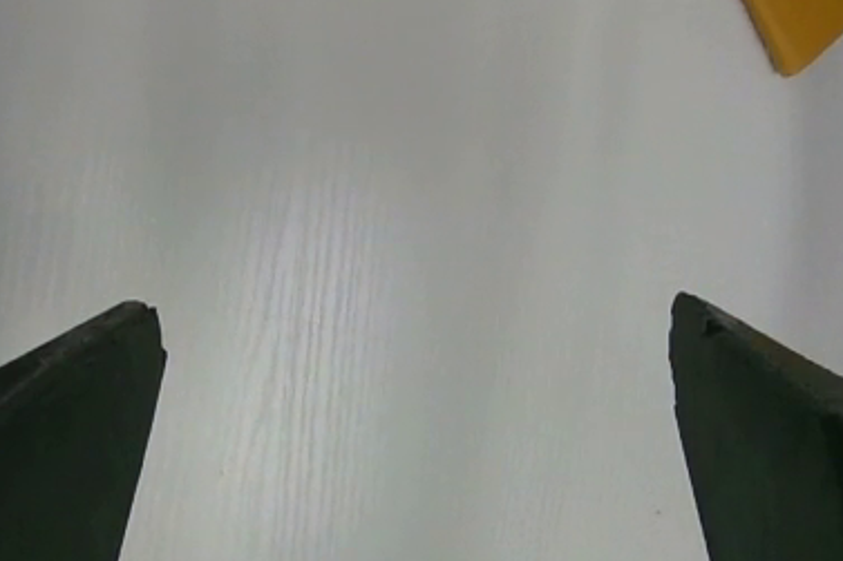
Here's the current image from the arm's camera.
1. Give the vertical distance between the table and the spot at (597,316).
roughly 0.0 cm
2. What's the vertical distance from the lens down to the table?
roughly 30.5 cm
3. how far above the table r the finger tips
roughly 17.6 cm
